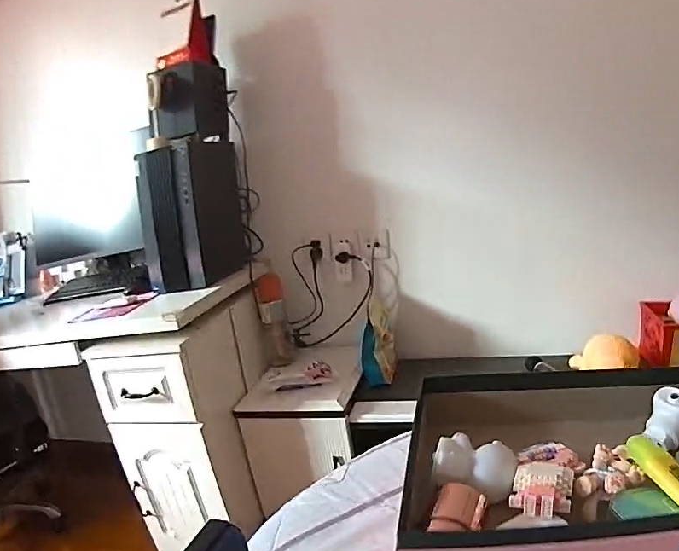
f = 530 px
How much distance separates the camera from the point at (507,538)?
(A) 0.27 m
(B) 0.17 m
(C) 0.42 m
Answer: (A)
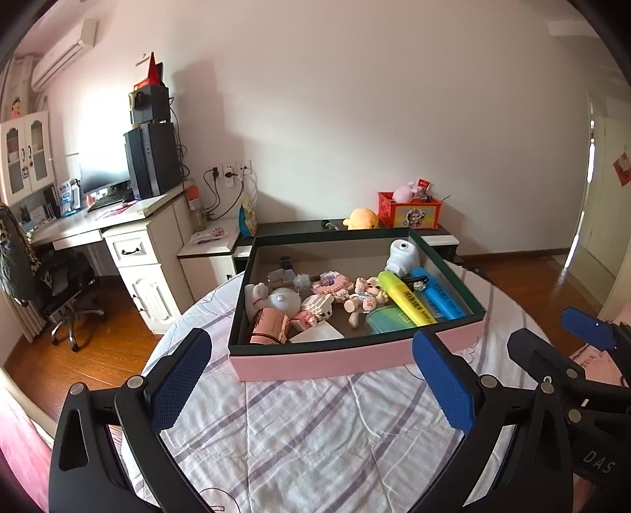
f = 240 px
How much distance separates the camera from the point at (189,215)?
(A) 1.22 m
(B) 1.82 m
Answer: (A)
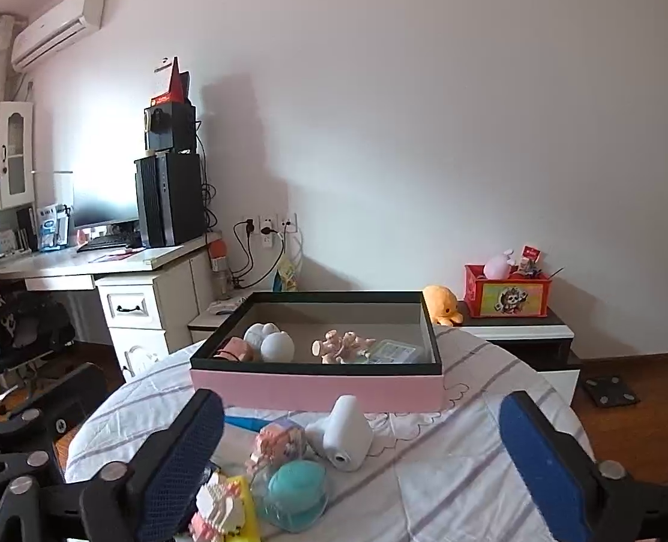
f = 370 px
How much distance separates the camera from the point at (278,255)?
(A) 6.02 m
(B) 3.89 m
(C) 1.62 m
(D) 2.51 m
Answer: (C)
